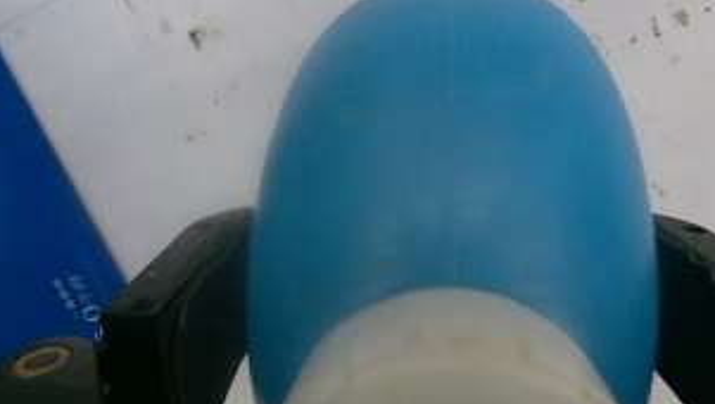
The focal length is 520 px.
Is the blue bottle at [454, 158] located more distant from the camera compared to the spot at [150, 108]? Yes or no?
No.
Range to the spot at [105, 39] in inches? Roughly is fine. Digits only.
9
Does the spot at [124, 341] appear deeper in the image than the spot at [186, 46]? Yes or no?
No.
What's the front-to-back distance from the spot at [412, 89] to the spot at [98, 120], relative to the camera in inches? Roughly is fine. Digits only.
6
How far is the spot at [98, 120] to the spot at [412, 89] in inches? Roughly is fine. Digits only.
8
